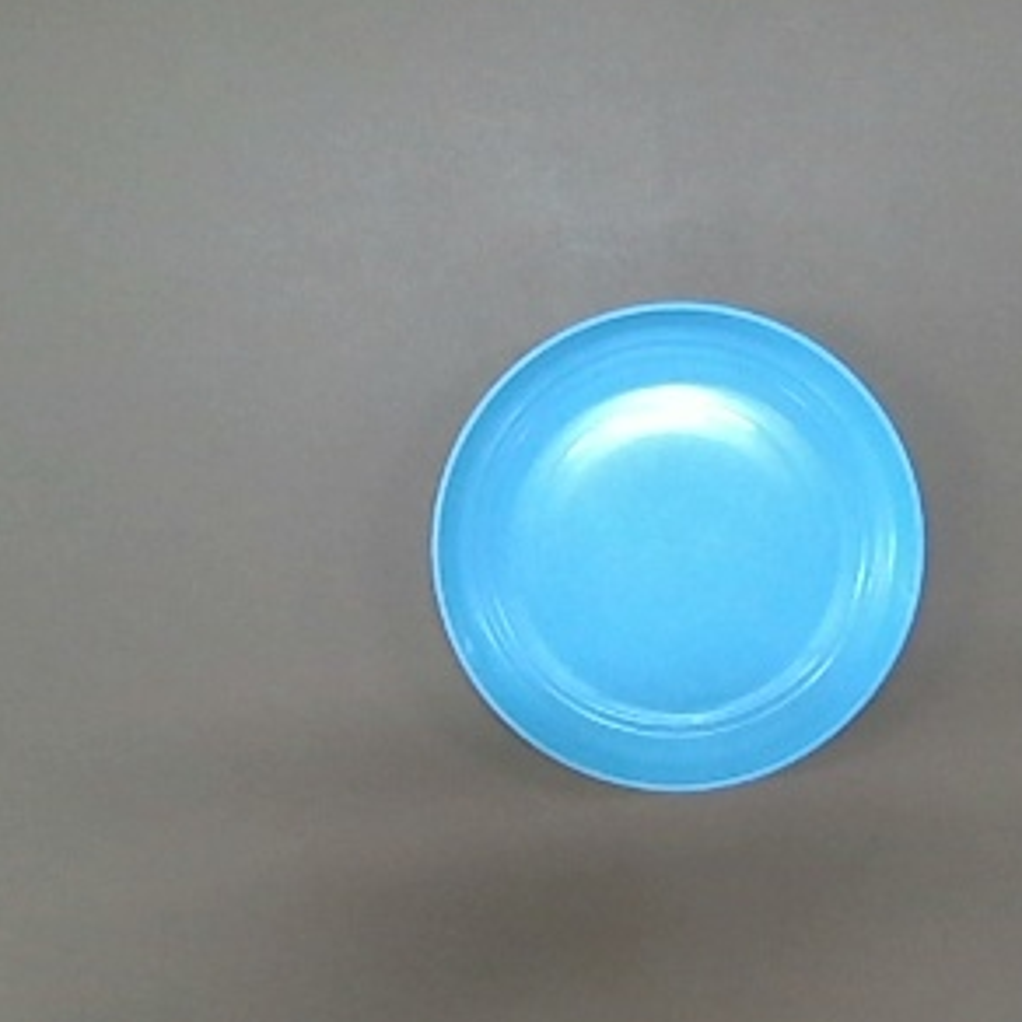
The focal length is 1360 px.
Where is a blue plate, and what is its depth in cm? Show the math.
Pixel: (680, 533)
Edge pixels: (505, 719), (849, 375)
Span in the image = √((849 − 505)² + (719 − 375)²) = 486 px
Physical span ≈ 19.6 cm
Distance from the camera = focal length × physical span / span in the image = 1360 × 19.6 / 486 = 54.8 cm
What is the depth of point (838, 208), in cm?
55.4
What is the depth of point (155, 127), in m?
0.551
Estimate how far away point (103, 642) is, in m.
0.577
